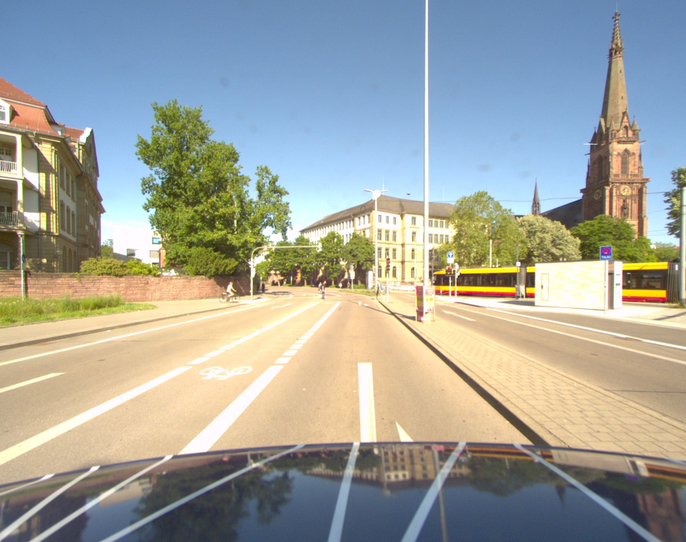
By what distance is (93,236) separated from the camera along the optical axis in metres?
49.9

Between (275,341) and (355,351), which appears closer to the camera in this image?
(355,351)

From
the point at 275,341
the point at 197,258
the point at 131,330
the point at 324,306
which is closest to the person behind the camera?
the point at 275,341

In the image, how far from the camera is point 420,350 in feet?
24.0

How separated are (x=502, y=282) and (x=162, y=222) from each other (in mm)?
38269

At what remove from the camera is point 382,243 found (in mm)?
77501

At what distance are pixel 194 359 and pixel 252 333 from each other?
372 centimetres

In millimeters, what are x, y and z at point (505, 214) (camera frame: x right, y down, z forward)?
(32534, -11231, 61437)

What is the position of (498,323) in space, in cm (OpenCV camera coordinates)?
(636, 214, 1233)

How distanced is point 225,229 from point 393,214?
5350 cm

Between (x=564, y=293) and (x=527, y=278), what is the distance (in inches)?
553

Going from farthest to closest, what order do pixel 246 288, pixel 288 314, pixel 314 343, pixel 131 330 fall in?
pixel 246 288 → pixel 288 314 → pixel 131 330 → pixel 314 343

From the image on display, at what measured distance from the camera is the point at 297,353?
7.58 meters

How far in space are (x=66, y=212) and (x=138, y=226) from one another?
47516mm

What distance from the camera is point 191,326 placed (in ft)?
44.3

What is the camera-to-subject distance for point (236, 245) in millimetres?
33357

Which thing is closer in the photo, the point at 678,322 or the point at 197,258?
the point at 678,322

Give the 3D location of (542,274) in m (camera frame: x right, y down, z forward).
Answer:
(12.65, 0.22, 19.15)

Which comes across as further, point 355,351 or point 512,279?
point 512,279

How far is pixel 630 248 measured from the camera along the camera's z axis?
7071cm

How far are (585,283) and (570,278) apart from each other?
2.67 ft

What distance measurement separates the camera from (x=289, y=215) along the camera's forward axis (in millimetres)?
39503

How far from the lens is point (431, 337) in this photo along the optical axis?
834 centimetres
